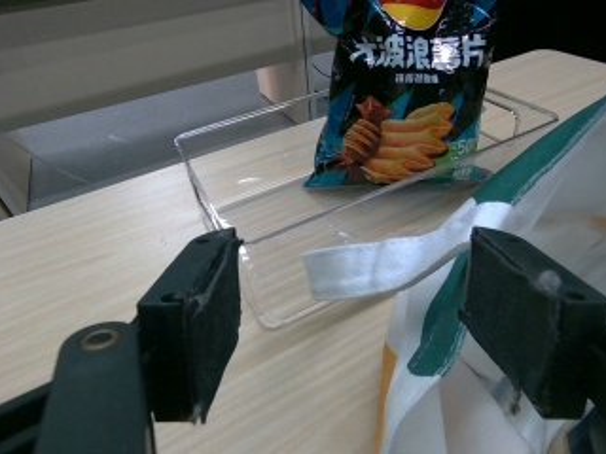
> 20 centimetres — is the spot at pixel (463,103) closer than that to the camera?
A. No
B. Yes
A. No
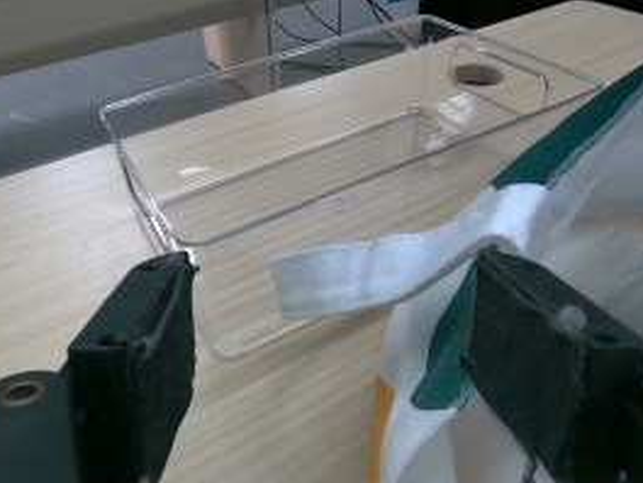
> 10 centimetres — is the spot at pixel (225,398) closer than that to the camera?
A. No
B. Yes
A. No
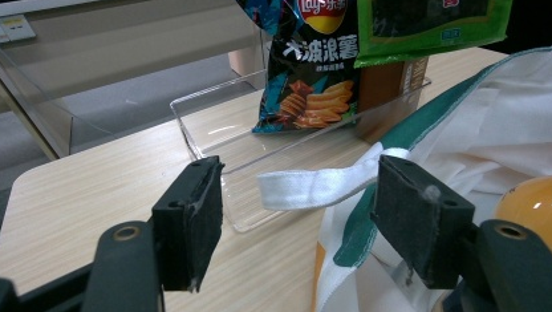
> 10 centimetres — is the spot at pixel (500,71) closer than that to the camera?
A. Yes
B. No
B. No
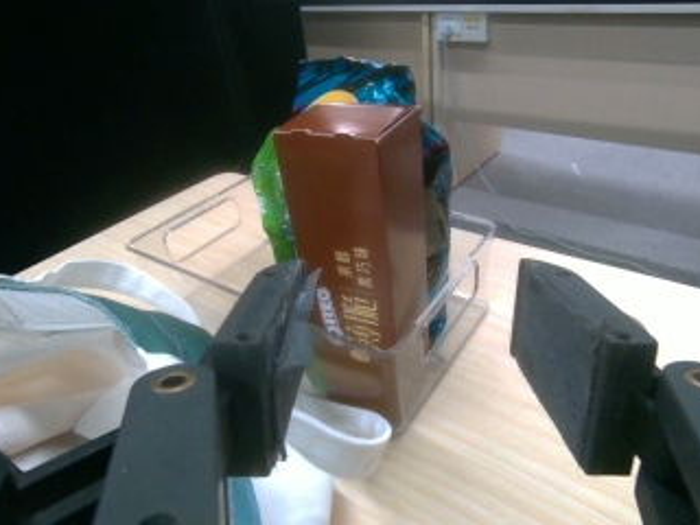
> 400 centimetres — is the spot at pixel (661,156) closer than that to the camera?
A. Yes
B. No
A. Yes
